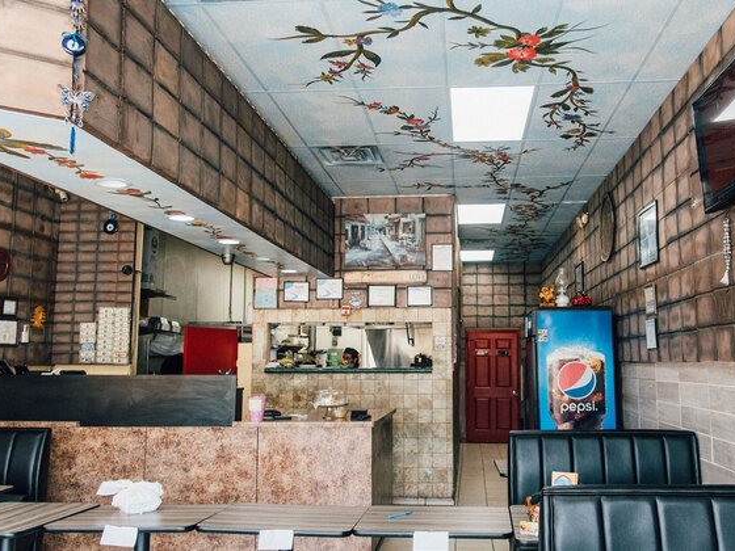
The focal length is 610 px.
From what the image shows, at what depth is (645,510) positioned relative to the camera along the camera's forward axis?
195cm

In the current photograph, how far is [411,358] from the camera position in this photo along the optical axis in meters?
9.59

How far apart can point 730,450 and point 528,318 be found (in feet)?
10.6

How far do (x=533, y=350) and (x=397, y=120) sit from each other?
2.54 metres

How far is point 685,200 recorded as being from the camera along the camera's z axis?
3877mm

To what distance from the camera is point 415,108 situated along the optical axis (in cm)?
465

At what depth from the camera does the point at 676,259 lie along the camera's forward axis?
13.3 ft

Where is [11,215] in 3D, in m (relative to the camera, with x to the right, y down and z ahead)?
(-3.62, -0.61, 6.62)

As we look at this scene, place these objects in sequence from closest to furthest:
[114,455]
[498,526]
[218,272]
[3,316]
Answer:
[498,526], [114,455], [3,316], [218,272]

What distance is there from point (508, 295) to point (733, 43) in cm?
877

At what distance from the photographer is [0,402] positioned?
475 centimetres

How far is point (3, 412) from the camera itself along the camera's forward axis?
474 centimetres

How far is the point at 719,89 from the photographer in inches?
119

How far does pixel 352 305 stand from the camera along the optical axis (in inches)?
282

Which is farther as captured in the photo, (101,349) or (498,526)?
(101,349)

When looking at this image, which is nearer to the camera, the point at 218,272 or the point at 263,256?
the point at 263,256

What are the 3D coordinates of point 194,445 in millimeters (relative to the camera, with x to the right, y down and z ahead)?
(-1205, 1199, 4437)

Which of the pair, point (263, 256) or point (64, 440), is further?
point (263, 256)

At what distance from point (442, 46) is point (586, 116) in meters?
1.55

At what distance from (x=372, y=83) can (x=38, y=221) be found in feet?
15.3

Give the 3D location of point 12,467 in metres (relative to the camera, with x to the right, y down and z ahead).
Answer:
(-2.27, 1.24, 4.16)

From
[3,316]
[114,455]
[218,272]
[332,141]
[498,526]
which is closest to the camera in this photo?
[498,526]

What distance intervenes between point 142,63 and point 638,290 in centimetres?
400
